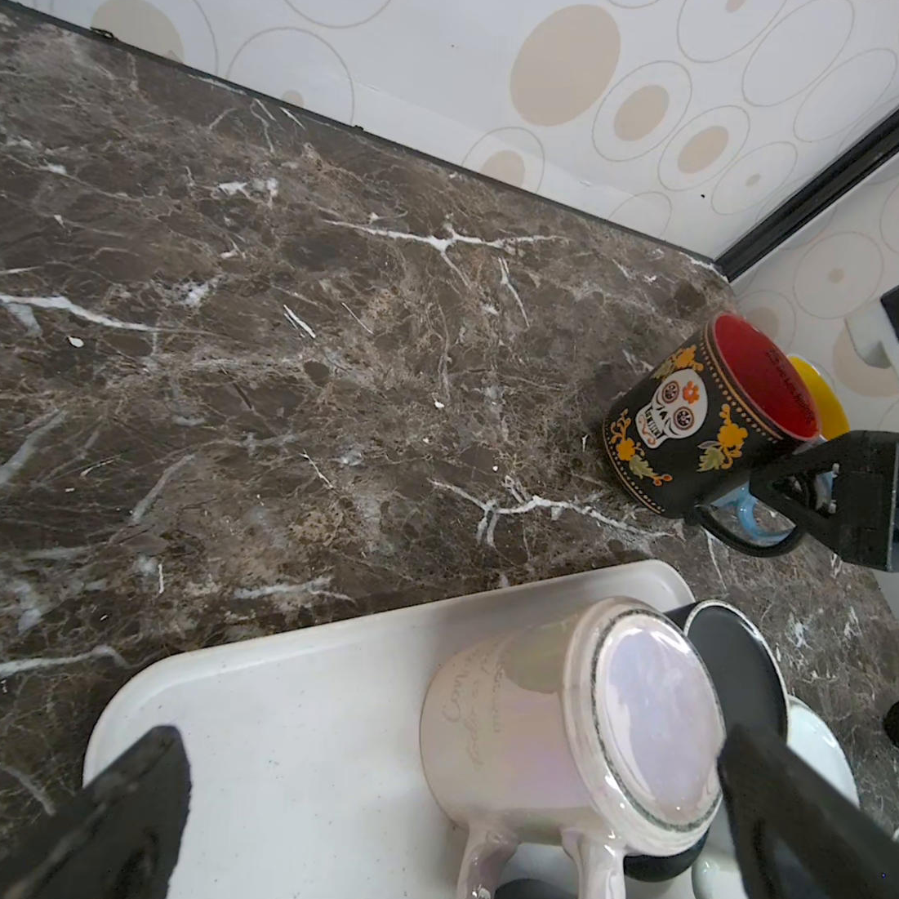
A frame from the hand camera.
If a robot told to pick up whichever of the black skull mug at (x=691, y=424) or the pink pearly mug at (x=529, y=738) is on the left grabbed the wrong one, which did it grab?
the black skull mug
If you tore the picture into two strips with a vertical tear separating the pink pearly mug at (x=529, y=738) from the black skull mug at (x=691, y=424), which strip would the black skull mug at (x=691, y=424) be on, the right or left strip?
right
